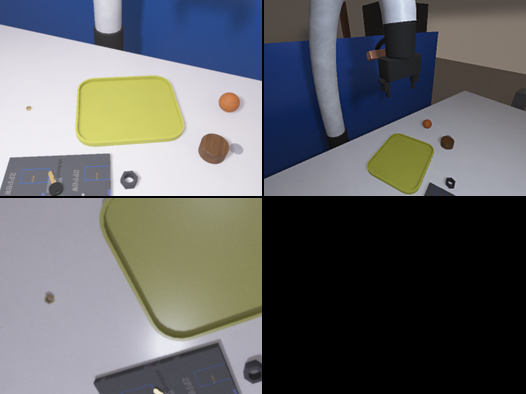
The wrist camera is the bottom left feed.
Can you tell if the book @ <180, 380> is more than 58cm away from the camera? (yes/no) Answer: No.
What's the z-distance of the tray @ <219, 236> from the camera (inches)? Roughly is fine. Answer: Roughly 13in.
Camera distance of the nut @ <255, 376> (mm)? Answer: Roughly 393mm.
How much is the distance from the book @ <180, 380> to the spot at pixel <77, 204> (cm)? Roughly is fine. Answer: Roughly 25cm.
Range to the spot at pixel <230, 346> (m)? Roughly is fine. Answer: Roughly 0.39m.
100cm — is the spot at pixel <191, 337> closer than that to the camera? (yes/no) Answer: Yes.
